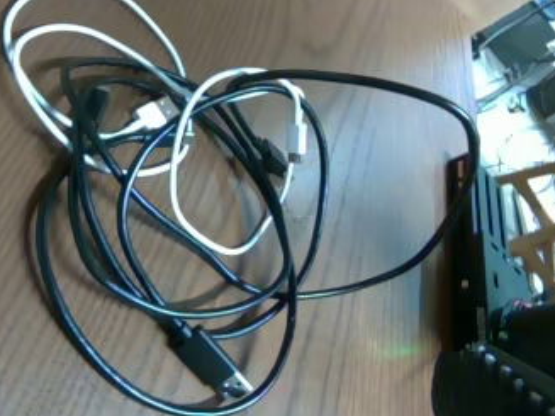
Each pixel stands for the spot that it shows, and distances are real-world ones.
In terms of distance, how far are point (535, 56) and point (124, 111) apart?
3.291 meters

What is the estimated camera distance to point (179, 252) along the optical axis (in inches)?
10.61

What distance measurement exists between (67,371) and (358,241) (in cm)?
23.6

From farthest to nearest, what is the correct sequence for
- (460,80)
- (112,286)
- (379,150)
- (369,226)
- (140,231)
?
(460,80) > (379,150) > (369,226) > (140,231) > (112,286)

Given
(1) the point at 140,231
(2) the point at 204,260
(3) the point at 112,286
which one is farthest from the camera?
(2) the point at 204,260

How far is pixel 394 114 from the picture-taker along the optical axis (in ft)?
1.708

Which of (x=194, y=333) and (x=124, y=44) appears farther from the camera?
(x=124, y=44)

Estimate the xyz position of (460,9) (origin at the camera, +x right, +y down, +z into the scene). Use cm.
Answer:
(26.3, -29.1, 84.1)

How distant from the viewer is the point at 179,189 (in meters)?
0.285

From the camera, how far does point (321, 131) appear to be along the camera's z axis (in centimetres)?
40.2

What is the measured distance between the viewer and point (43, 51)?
249 millimetres

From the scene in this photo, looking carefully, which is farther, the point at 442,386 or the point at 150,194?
the point at 150,194

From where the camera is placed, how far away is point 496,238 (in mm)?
521

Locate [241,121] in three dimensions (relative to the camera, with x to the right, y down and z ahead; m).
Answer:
(-0.022, -0.051, 0.325)

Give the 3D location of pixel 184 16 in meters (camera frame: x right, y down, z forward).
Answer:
(-0.060, -0.122, 0.342)

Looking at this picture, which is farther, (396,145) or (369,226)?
(396,145)

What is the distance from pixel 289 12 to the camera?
44.9cm

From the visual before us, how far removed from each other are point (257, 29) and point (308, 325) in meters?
0.214

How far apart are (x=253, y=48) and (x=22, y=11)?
176 millimetres

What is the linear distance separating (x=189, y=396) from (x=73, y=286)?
0.072m

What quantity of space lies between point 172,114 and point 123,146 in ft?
0.131

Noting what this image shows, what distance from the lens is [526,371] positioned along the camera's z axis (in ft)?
0.282

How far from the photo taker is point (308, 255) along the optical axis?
0.340m
